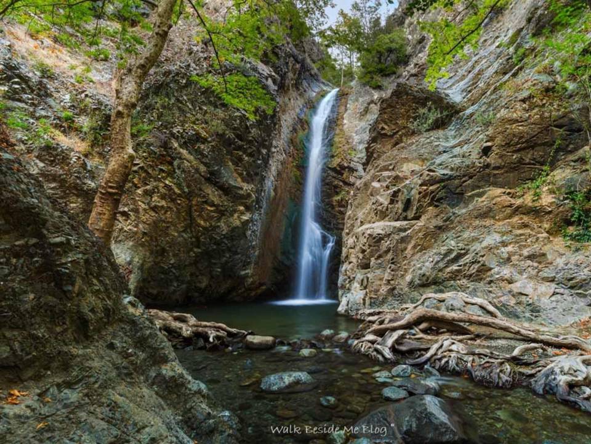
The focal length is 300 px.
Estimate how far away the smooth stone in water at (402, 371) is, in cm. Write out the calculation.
Edge pixels: (390, 370), (412, 371)
Actual span ≈ 36.4 cm
Apparent span = sqrt((412 - 390)^2 + (371 - 370)^2) = 22 px
Depth = focal length * actual span / apparent span = 300 * 36.4 / 22 = 496.4 cm
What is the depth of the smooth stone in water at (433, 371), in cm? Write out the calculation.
Edge pixels: (423, 367), (439, 376)
Actual span ≈ 31.8 cm
Apparent span = sqrt((439 - 423)^2 + (376 - 367)^2) = 18 px
Depth = focal length * actual span / apparent span = 300 * 31.8 / 18 = 530.0 cm
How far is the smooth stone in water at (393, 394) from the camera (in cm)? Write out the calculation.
Edge pixels: (381, 391), (408, 396)
Actual span ≈ 39.0 cm
Apparent span = sqrt((408 - 381)^2 + (396 - 391)^2) = 27 px
Depth = focal length * actual span / apparent span = 300 * 39.0 / 27 = 433.3 cm
